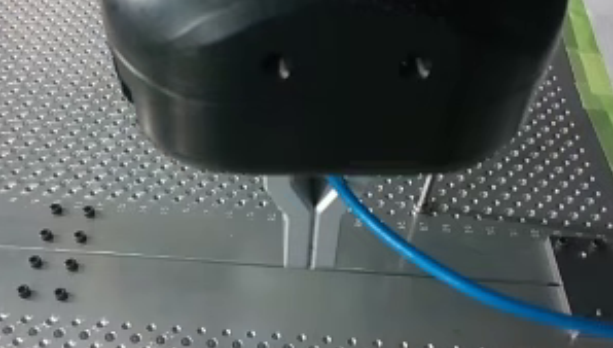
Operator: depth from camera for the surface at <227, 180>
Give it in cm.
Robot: 60.3 centimeters
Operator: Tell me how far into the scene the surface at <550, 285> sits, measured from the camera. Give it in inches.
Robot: 21.4 inches
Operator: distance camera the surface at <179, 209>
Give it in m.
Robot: 0.572 meters
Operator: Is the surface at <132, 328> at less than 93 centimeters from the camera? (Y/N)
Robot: Y
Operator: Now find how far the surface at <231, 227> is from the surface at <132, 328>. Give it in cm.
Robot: 12.9 centimeters
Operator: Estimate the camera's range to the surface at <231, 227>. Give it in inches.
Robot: 22.1 inches
